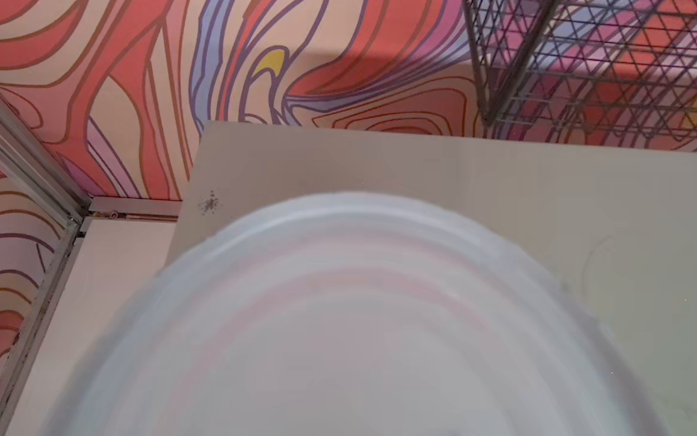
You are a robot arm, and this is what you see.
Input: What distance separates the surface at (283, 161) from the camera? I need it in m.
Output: 0.173 m
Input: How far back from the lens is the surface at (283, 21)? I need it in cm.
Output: 33.9 cm
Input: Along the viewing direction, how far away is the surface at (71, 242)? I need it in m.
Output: 0.558 m
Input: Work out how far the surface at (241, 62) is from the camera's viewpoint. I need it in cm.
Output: 37.8 cm
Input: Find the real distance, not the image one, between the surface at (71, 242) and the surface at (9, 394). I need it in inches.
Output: 6.8 in
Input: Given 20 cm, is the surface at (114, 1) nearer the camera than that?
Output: no
